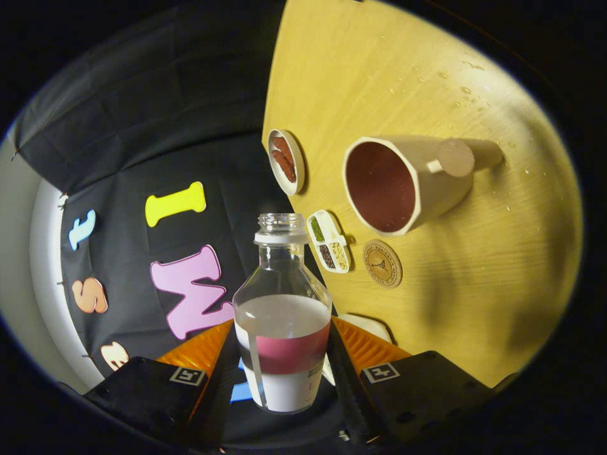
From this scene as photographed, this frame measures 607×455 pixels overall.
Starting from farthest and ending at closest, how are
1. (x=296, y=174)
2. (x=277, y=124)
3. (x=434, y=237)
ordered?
1. (x=277, y=124)
2. (x=296, y=174)
3. (x=434, y=237)

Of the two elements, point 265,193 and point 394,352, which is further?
point 265,193

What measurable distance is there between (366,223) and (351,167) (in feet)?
0.19

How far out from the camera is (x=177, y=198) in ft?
2.42

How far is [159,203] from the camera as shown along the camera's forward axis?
0.72m

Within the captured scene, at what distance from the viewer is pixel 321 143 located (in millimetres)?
395

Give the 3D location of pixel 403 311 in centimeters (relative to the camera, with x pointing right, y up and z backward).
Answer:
(18.2, -16.7, -31.1)

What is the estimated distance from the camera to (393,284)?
0.32m

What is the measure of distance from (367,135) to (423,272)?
0.24m

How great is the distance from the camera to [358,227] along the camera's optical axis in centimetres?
39.0

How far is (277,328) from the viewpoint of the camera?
94mm

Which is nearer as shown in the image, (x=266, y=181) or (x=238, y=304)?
(x=238, y=304)

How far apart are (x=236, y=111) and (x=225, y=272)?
80.9 cm

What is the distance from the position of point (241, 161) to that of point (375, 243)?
0.74 meters

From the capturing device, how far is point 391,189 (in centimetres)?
19.1

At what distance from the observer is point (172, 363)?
6.5 centimetres

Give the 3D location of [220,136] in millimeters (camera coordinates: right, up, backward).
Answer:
(-399, 522, -875)
